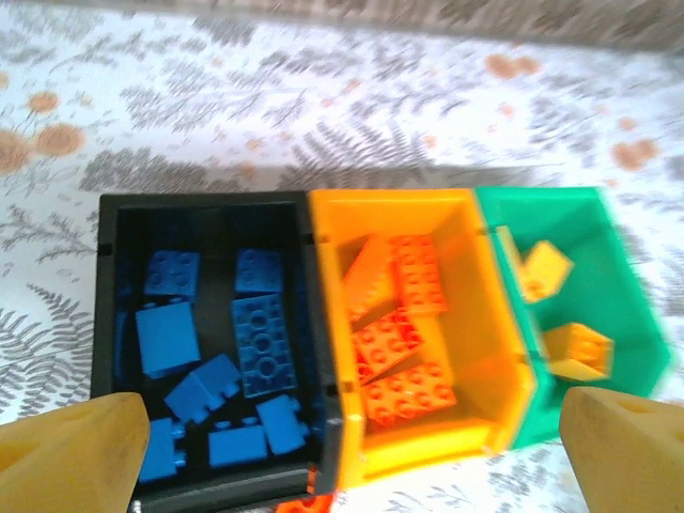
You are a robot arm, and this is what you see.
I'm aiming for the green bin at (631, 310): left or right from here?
Right
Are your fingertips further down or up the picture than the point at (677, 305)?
Down
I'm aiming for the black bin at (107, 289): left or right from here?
Left
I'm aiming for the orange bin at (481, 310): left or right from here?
Right
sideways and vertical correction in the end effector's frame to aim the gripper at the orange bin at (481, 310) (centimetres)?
Right 9.1 centimetres, then down 8.6 centimetres
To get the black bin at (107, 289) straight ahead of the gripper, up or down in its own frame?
Down
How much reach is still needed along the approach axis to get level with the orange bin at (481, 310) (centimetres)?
Roughly 17.2 centimetres
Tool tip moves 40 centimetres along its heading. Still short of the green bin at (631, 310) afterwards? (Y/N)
N
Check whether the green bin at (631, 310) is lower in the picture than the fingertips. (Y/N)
N
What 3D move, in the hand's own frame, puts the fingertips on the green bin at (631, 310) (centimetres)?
Right 21.3 centimetres, then down 10.0 centimetres, then forward 19.3 centimetres
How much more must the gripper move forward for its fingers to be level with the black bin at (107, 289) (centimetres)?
Roughly 11.6 centimetres
